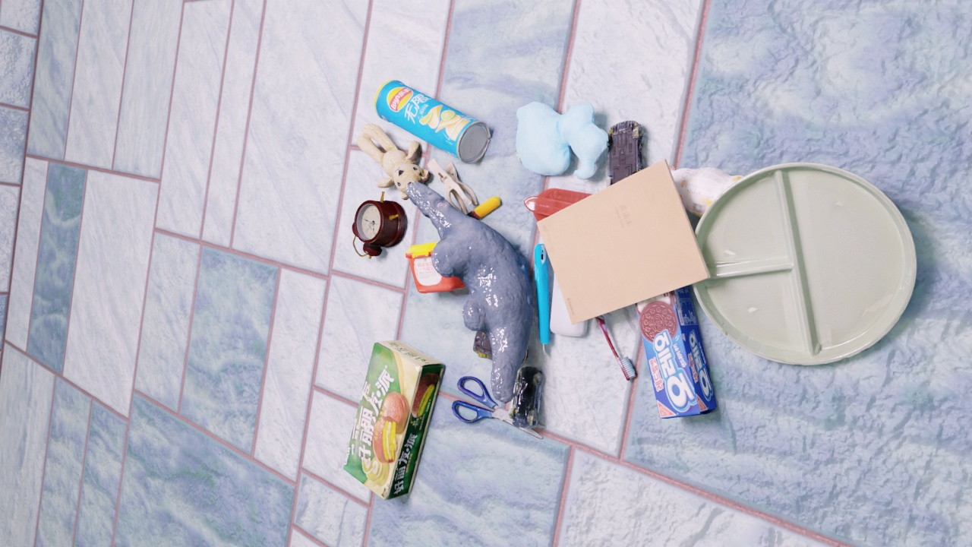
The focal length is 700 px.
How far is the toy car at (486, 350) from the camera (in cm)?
105.0
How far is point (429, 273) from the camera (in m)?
1.065
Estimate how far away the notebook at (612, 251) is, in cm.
88.1
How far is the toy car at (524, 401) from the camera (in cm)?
101.8
